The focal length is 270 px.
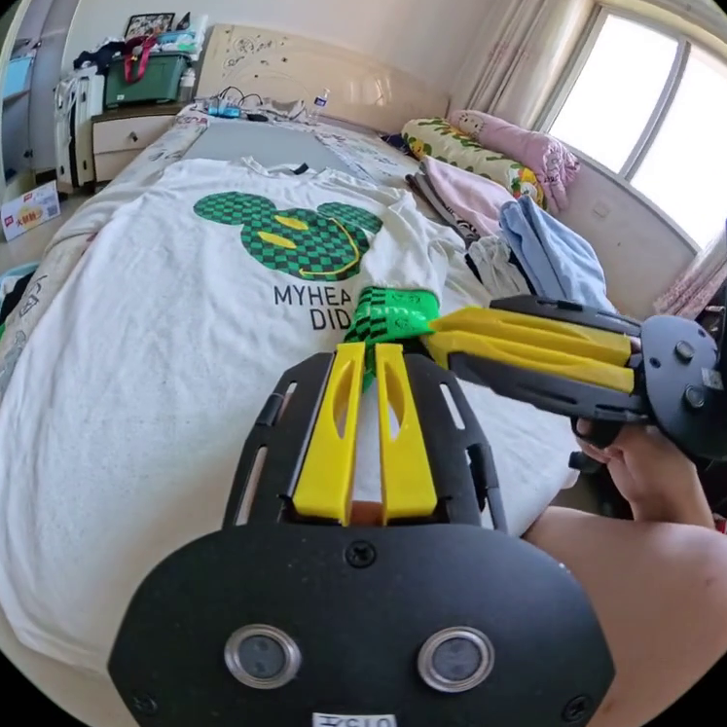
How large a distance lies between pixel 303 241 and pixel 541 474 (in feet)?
1.226

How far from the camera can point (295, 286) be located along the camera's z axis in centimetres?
26.4

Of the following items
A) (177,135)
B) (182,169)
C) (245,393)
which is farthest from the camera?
(177,135)

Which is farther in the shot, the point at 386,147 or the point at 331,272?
the point at 386,147

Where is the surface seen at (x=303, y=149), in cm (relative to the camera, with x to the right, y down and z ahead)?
(-20.4, -69.6, 71.4)

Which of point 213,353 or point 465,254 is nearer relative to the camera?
point 213,353

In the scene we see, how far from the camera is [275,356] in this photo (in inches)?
8.14

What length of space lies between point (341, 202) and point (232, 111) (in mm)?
1301

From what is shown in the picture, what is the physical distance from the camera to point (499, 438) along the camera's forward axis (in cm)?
22.5

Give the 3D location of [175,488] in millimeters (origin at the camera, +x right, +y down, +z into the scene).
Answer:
(-106, 73, 126)

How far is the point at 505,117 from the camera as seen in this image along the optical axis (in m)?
1.254

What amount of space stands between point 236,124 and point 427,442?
1428 millimetres

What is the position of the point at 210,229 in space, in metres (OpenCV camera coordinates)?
(-0.192, -0.162, 0.283)

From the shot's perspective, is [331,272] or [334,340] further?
[331,272]

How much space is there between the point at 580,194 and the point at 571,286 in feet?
4.989

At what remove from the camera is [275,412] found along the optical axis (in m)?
0.088

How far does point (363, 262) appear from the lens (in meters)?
0.322

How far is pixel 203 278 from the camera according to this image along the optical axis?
0.229m

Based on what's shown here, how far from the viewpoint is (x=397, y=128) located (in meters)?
1.735

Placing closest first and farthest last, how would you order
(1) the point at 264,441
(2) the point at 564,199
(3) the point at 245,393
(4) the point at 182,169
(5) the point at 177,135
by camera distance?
(1) the point at 264,441 < (3) the point at 245,393 < (4) the point at 182,169 < (5) the point at 177,135 < (2) the point at 564,199

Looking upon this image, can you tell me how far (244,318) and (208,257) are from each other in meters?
0.101

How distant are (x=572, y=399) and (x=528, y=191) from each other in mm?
1480

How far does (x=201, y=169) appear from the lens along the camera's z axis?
0.382 meters
